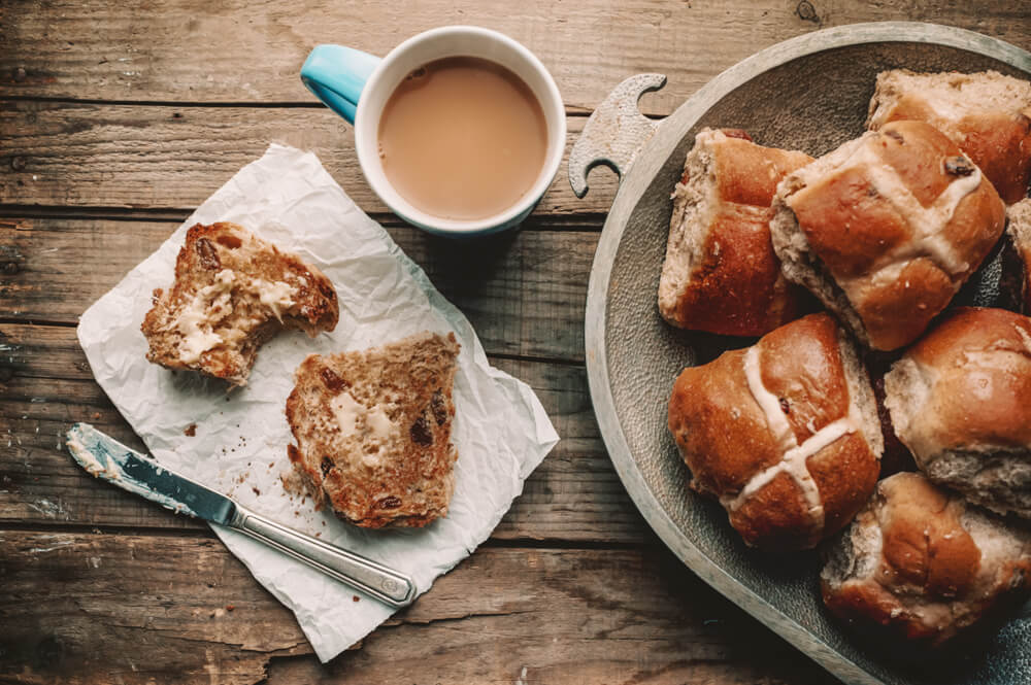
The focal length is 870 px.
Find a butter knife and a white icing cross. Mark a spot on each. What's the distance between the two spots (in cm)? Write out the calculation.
Butter knife: at (229, 513), depth ≈ 41.3 cm
White icing cross: at (787, 445), depth ≈ 34.5 cm
Offset across the image ≈ 24.6 cm
Depth offset = 41.3 − 34.5 = 6.8 cm
Distance = √(offset across the image² + depth offset²) = √(24.6² + 6.8²) = 25.5 cm
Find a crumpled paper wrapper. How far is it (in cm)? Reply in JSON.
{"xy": [260, 405], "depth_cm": 42.1}
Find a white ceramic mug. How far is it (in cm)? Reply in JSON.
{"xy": [379, 79], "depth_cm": 35.6}
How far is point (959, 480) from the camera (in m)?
0.340
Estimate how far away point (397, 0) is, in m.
0.427
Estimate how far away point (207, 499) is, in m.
0.414
